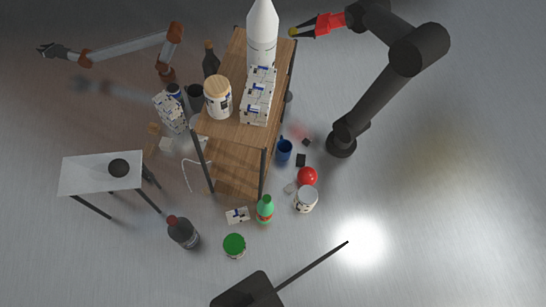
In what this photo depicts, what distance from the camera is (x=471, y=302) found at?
1129mm

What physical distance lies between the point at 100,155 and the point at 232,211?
19.76 inches

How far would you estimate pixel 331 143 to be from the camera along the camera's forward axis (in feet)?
4.367

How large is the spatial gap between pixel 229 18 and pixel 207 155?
3.295 feet

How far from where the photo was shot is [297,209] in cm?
120.7

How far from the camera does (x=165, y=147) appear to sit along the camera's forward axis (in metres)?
1.263

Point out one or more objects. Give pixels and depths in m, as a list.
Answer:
- jar (218, 97): 0.734 m
- card (237, 215): 1.206 m

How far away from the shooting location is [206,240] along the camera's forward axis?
1159mm

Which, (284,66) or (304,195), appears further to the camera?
(304,195)

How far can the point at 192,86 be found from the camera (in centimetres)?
133.9

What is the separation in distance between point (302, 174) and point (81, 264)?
85.1cm

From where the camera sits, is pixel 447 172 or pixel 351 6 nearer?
pixel 351 6

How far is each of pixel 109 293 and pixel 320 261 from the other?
79.0 cm

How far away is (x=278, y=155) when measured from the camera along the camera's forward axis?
1273 millimetres

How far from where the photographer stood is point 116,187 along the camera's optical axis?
903 millimetres

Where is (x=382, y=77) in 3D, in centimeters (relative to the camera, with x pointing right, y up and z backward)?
(31.6, 22.0, -89.9)

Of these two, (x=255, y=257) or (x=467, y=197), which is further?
(x=467, y=197)

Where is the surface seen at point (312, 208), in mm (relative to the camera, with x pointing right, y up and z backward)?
(153, -215, -1218)
